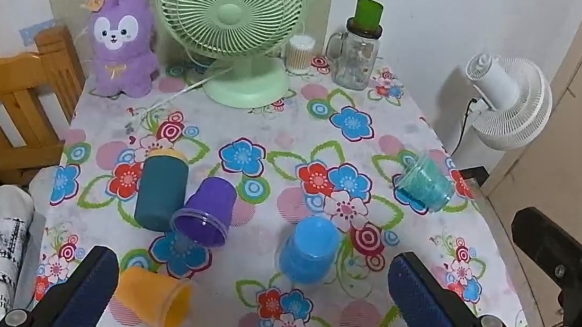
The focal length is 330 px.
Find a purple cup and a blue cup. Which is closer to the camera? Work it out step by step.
Purple cup: at (205, 217), depth ≈ 37.5 cm
Blue cup: at (307, 253), depth ≈ 34.0 cm
Compare the depths: 34.0 < 37.5
Answer: blue cup
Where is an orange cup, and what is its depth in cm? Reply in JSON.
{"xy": [158, 299], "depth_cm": 31.1}
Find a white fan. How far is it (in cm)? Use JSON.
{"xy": [513, 89], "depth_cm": 66.1}
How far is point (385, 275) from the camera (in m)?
0.40
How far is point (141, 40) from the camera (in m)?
0.56
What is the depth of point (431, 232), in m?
0.44
